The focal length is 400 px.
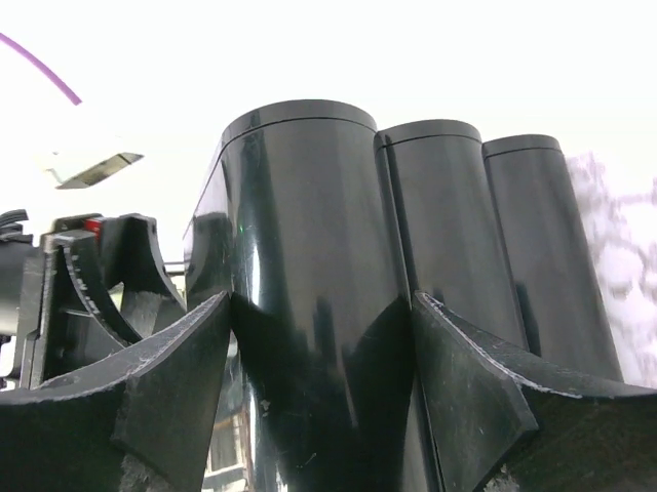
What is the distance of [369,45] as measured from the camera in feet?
1.315

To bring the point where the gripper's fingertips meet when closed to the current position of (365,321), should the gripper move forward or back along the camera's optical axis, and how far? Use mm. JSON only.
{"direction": "back", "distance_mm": 22}

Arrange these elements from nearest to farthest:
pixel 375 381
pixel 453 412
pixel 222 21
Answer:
pixel 453 412 < pixel 375 381 < pixel 222 21

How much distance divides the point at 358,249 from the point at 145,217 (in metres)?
0.212

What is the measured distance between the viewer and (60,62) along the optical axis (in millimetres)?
500

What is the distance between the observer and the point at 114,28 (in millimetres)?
488

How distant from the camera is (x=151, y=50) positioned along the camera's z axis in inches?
20.52

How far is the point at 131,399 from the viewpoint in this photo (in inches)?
2.78

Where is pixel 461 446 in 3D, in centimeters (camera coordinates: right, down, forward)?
(3.2, 4.7, 9.4)

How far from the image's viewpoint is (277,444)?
0.121 meters

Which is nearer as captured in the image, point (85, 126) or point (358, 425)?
point (358, 425)

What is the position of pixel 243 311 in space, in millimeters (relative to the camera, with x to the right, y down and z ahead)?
(-28, 22, 137)

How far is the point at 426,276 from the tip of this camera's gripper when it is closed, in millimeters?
41

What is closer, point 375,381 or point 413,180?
point 375,381

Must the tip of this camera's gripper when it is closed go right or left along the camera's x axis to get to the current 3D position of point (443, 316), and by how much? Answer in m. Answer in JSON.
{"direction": "right", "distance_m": 0.036}

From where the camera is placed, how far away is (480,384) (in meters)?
0.082

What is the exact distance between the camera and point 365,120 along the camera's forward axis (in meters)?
0.157

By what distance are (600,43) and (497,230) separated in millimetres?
126

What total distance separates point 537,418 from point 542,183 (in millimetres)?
151

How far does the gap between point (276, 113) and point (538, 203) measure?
0.123 m

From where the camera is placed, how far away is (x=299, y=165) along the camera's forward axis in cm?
13.8

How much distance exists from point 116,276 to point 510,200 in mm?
248

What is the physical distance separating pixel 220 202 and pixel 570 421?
136 mm

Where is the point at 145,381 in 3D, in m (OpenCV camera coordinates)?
(-0.035, 0.026, 0.076)

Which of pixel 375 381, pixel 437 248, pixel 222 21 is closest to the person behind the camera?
pixel 375 381

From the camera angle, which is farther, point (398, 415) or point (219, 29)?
point (219, 29)

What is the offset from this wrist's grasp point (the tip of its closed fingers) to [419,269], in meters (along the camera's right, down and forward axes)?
(0.038, -0.012, 0.005)
